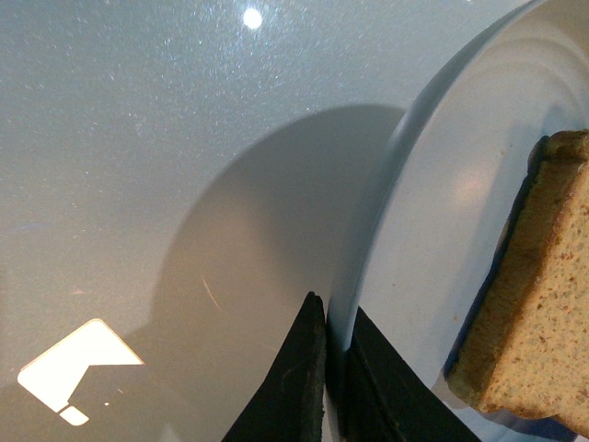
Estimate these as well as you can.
Farther one, the spot at pixel (154, 162) or the spot at pixel (304, 190)? Reply in plain English.
The spot at pixel (304, 190) is farther.
What is the distance between the camera and the spot at pixel (253, 15)? Reply in plain English.
Somewhere near 15.0 cm.
Give me the range from the camera to the spot at pixel (119, 158). Reply in plain English.
That's 13.6 cm.
Can you tell how far the spot at pixel (279, 89) is from the camera? Reply in plain English.
The spot at pixel (279, 89) sits about 15.9 cm away.
I'm wondering how far the spot at pixel (279, 89) is from the spot at pixel (47, 278). Reply in plain English.
approx 11.7 cm
Depth reading at the spot at pixel (130, 322)? Reply in plain English.
About 14.7 cm from the camera.
